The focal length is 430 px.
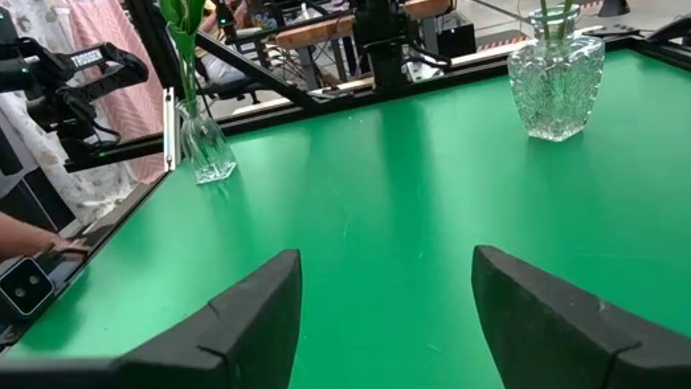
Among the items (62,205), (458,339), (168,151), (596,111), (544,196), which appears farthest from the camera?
(62,205)

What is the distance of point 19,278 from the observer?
386mm

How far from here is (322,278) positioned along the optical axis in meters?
0.353

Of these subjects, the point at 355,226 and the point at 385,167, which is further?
the point at 385,167

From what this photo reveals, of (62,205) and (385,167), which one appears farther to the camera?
(62,205)

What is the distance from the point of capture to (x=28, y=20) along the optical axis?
259.4 cm

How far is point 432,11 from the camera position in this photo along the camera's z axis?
1.857m

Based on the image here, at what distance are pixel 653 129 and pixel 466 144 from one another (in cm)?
18.3

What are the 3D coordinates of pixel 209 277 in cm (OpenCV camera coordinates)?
(-12.5, 7.6, 39.3)

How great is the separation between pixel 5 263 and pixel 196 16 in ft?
1.018

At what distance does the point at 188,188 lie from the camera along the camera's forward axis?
60.4 centimetres

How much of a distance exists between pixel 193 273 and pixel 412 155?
278 millimetres

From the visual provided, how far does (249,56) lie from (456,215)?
195.1 centimetres

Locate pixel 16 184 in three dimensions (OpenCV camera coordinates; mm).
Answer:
(-1910, -58, 2437)

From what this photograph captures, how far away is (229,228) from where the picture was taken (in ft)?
1.530

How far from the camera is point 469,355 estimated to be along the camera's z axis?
25.3cm

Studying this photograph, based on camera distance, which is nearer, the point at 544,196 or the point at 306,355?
the point at 306,355

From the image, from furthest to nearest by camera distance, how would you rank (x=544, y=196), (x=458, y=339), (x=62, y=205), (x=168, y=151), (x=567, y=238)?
1. (x=62, y=205)
2. (x=168, y=151)
3. (x=544, y=196)
4. (x=567, y=238)
5. (x=458, y=339)

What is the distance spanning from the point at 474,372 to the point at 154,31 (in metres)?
0.692

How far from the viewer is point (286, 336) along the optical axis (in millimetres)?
87

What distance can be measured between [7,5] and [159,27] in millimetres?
2605

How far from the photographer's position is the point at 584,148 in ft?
1.414

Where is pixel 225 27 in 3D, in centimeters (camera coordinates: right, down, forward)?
(-58.8, -82.3, 209.1)
